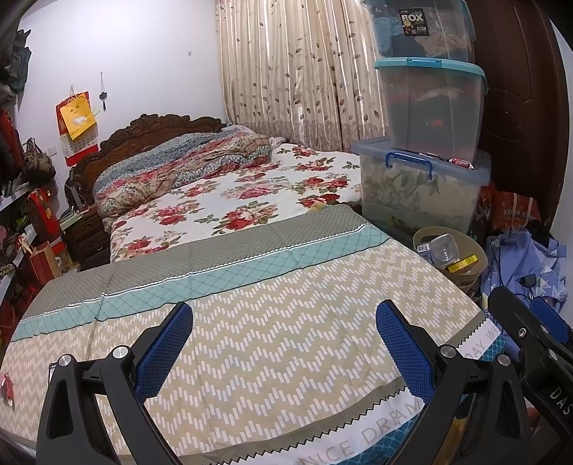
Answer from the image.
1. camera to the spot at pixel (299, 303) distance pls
The camera is 37.0cm from the spot at pixel (299, 303).
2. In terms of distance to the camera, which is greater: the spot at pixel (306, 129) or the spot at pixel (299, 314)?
The more distant is the spot at pixel (306, 129).
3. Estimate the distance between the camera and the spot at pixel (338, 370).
Depth: 25.5cm.
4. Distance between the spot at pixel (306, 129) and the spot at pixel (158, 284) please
The distance is about 161.6cm.
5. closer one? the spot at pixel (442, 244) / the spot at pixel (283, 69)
The spot at pixel (442, 244) is closest.
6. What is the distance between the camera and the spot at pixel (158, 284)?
Its depth is about 43.4cm.
